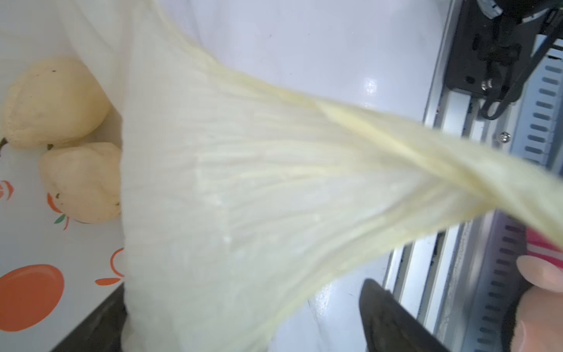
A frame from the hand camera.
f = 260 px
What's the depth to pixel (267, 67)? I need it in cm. 25.5 centimeters
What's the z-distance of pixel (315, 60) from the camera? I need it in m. 0.260 meters
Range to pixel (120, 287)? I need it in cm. 8.6 centimeters
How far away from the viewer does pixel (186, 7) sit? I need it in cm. 24.0 centimeters
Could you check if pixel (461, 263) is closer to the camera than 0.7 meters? Yep
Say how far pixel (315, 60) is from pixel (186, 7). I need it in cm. 14.0 centimeters
